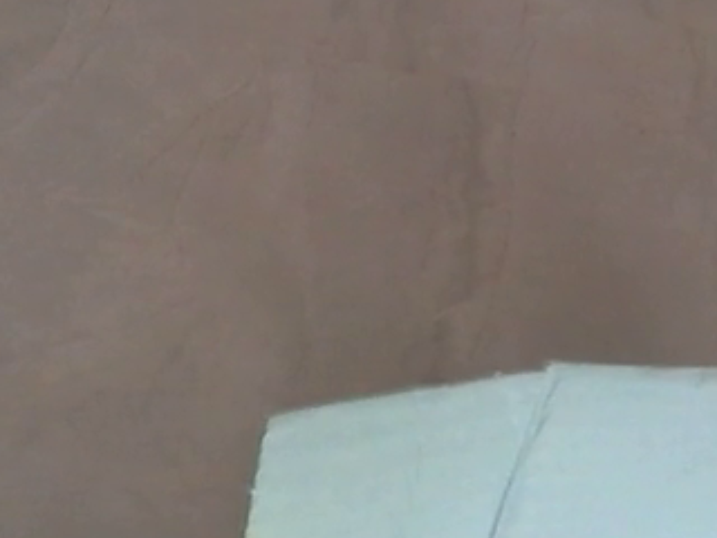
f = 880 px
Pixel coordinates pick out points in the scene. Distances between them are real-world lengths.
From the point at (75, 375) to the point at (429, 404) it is 15.2 cm.
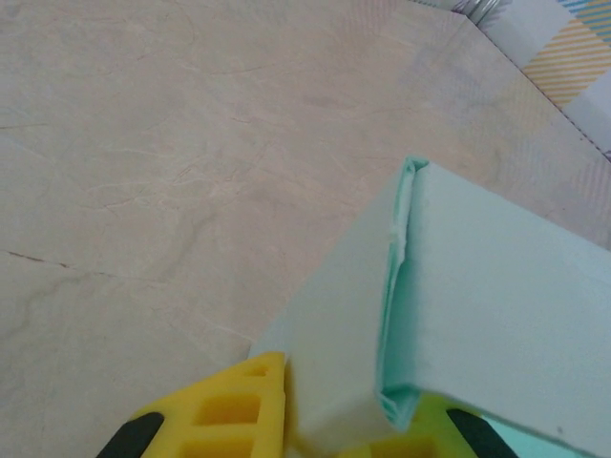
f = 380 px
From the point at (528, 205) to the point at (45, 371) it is 32.6 cm.
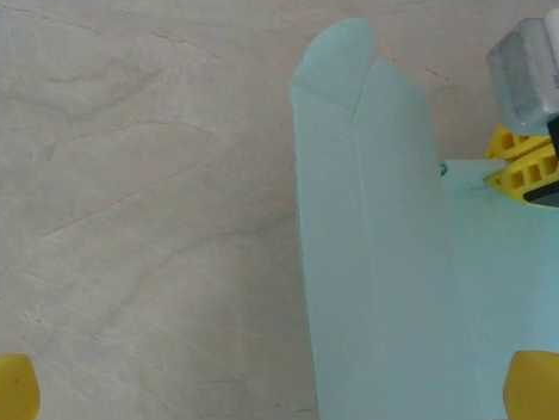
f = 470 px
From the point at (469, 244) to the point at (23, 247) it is 27.0 cm.
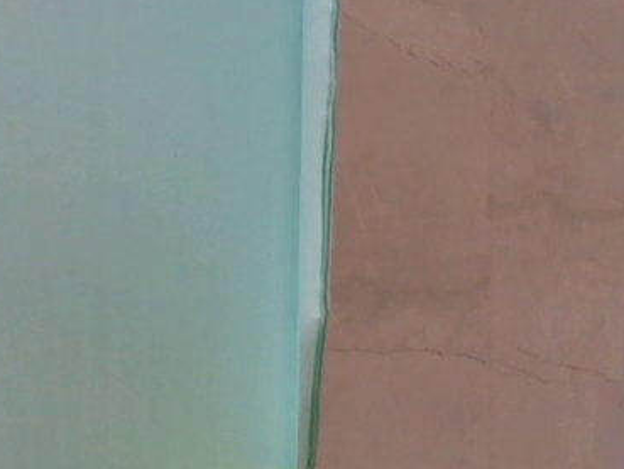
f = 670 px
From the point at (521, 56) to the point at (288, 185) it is 8.8 cm.
